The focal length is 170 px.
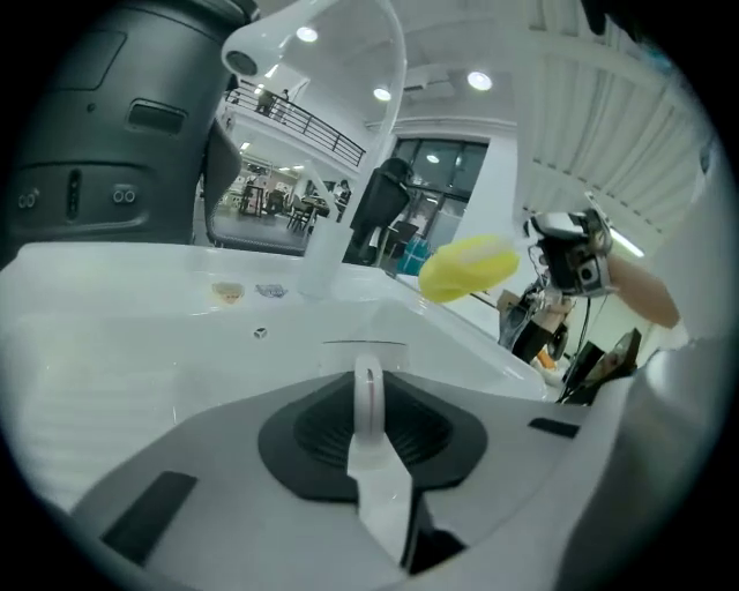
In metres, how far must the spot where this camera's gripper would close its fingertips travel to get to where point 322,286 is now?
0.169

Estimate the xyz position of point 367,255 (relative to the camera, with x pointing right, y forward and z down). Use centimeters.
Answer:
(0.9, 131.5, -25.9)

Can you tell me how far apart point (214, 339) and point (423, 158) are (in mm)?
6396

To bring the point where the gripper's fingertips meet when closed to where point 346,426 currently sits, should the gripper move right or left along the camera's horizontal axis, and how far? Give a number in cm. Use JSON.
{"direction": "left", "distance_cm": 1.9}

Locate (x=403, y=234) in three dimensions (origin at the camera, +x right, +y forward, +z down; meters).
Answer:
(0.583, 2.638, -0.861)

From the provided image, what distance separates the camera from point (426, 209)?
4759mm

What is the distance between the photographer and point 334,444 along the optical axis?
7.1 cm

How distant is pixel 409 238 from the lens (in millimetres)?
2751

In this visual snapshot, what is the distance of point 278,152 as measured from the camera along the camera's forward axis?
3.721 meters

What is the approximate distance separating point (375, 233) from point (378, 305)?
101.8cm

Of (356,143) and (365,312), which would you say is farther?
(356,143)

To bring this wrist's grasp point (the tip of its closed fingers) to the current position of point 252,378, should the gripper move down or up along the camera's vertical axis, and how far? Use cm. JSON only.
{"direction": "down", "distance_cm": 6.5}

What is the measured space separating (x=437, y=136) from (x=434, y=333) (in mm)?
6304

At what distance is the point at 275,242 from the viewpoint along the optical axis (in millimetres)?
616

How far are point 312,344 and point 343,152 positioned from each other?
21.272 feet

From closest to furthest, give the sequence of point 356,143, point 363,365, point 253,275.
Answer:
point 363,365
point 253,275
point 356,143

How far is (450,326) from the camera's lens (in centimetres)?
34.0

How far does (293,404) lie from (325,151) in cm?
627.3

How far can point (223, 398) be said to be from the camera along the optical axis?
15.8cm

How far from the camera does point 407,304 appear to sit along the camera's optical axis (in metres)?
0.382

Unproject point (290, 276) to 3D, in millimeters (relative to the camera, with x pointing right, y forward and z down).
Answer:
(-122, 265, -21)

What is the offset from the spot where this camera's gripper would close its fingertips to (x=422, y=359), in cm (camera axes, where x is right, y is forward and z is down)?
(10.5, 22.2, 9.1)

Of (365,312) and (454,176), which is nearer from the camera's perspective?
(365,312)

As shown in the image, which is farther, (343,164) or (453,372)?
(343,164)

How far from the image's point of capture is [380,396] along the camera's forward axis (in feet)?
0.303

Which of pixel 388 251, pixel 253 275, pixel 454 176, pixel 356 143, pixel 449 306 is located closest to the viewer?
pixel 253 275

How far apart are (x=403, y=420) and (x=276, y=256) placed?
277 millimetres
